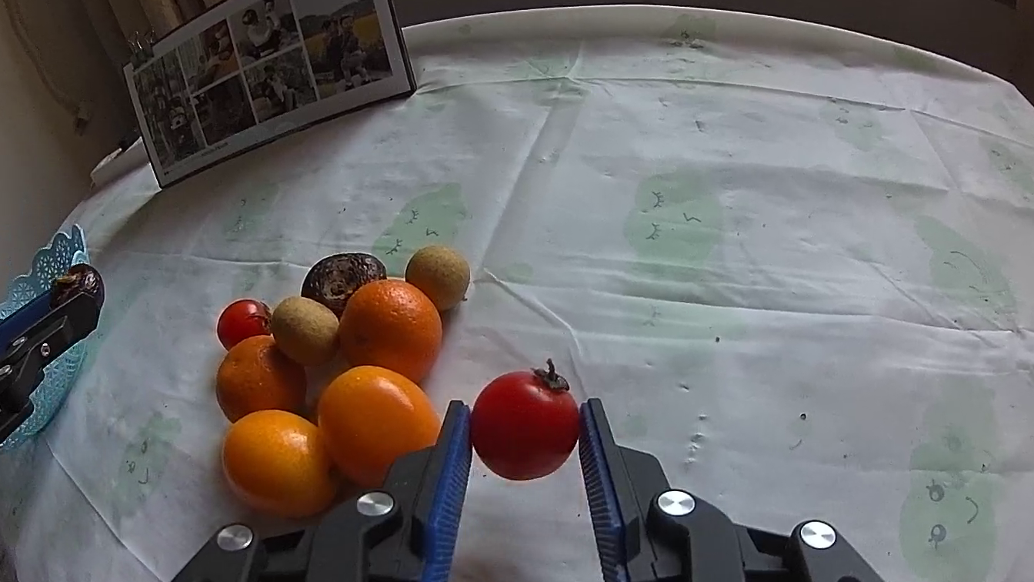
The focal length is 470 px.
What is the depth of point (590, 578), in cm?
11.8
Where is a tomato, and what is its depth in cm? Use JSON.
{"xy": [522, 419], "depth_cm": 11.3}
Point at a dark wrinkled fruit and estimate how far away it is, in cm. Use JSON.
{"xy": [330, 283], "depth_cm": 19.1}
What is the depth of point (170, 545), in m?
0.14
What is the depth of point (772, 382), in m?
0.15
